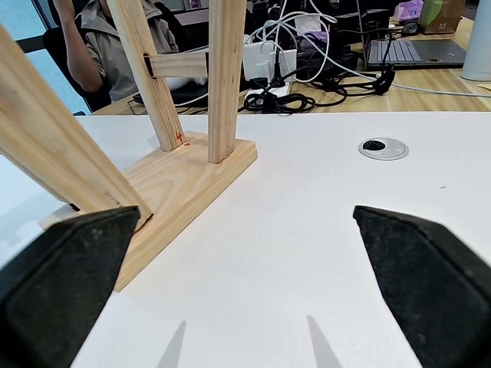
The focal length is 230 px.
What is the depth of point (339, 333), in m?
0.150
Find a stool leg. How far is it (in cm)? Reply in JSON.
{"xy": [227, 13], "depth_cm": 20.5}
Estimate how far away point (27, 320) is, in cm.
4.8
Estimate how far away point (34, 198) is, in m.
0.340
